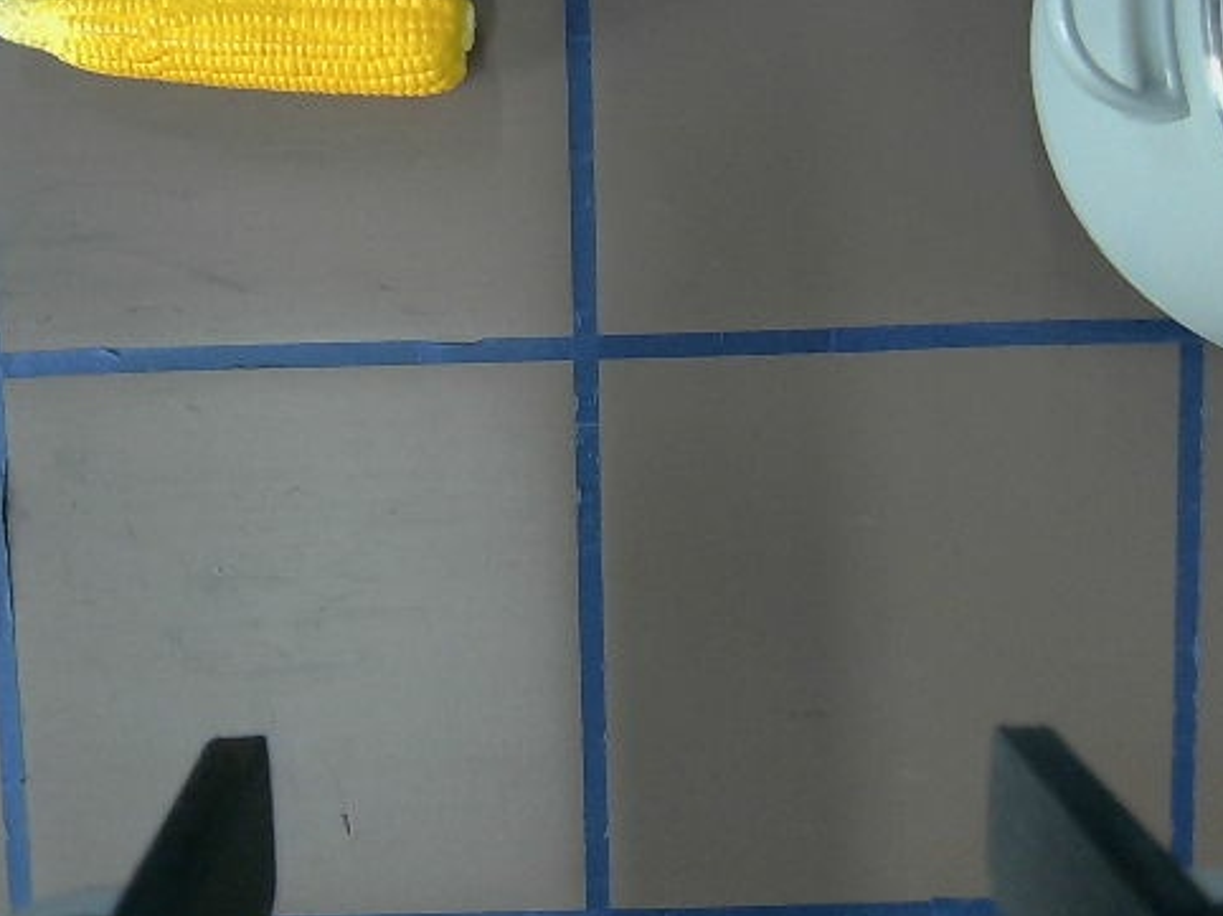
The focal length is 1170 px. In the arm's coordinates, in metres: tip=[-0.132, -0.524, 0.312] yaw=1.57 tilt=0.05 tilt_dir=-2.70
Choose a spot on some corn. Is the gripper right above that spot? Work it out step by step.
Corn: at (277, 21)
Spot straight below the gripper: (578, 433)
Error right in the picture ≈ -0.106 m
Error up in the picture ≈ 0.155 m
Picture right, in the arm's axes = (cos(yaw), sin(yaw)) = (cos(1.57), sin(1.57)) = (0.001, 1.000)
Picture up, in the arm's axes = (-sin(yaw), cos(yaw)) = (-1.000, 0.001)
Move = error right × picture right + error up × picture up = -0.106 × (0.001, 1.000) + 0.155 × (-1.000, 0.001) = (-0.155, -0.106) m
Goal = tip + move = (-0.132, -0.524) + (-0.155, -0.106) = (-0.287, -0.630) m
Length of the move = √((-0.155)² + (-0.106)²) = 0.188 m
Lined up (within 0.02 m)? 0.188 ≥ 0.02, so no
